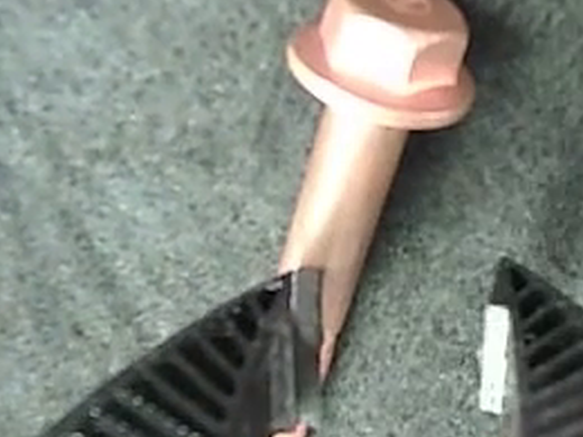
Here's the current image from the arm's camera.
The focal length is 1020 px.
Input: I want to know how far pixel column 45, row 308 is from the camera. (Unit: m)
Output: 0.18 metres.
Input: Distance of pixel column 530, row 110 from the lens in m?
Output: 0.14 metres.
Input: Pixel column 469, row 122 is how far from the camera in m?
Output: 0.14 metres.
